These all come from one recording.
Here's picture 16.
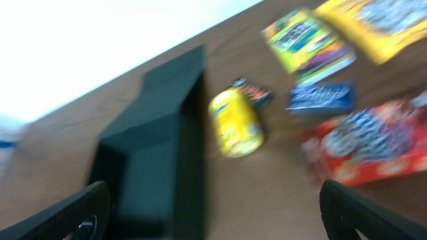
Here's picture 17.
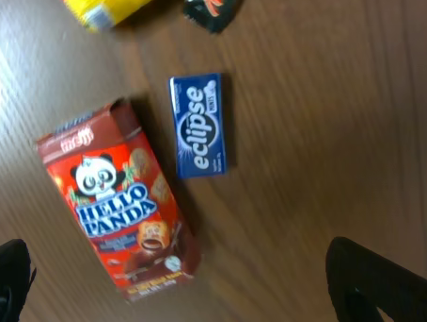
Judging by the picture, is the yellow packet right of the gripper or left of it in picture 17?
Left.
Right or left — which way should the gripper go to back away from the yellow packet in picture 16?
Left.
